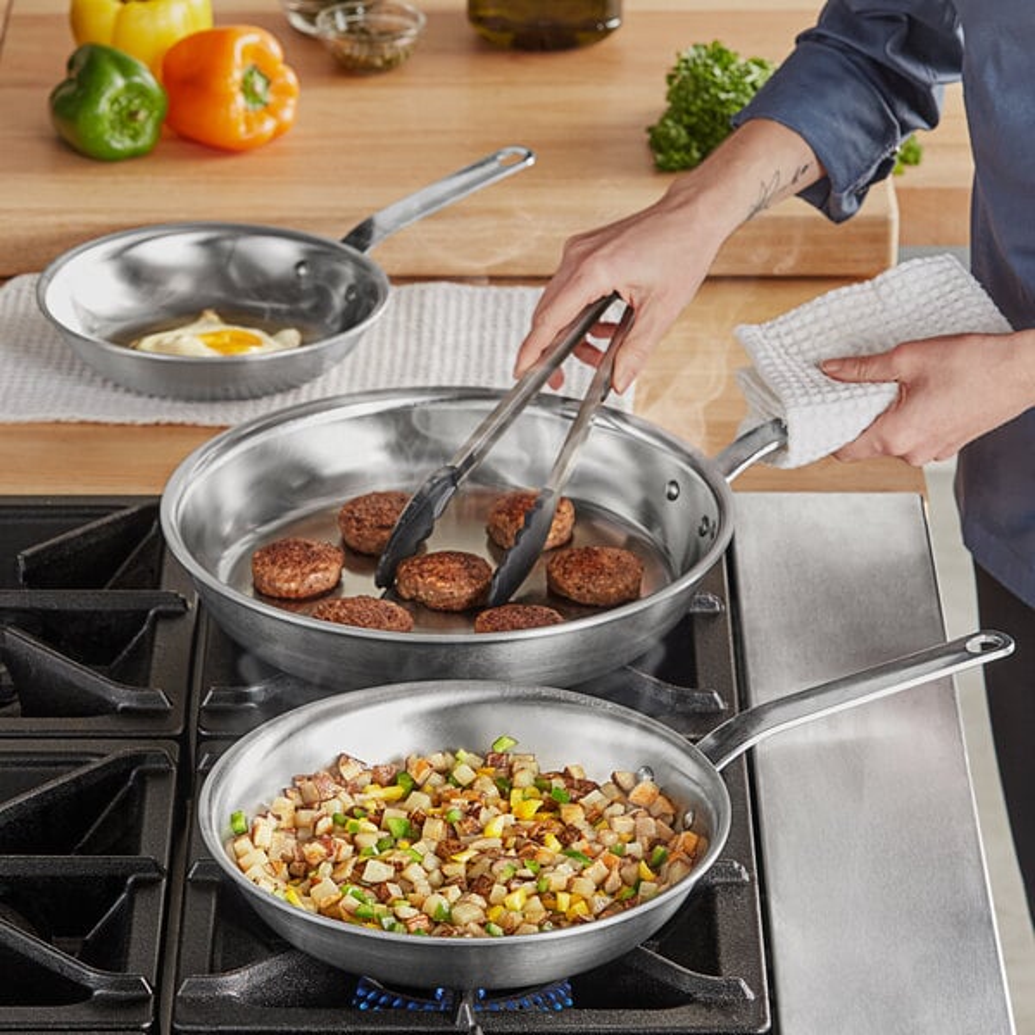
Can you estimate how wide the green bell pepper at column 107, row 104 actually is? 0.3 feet
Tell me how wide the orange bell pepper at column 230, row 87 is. 0.3 feet
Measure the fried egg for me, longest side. 0.3 feet
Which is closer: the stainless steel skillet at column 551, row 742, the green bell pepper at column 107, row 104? the stainless steel skillet
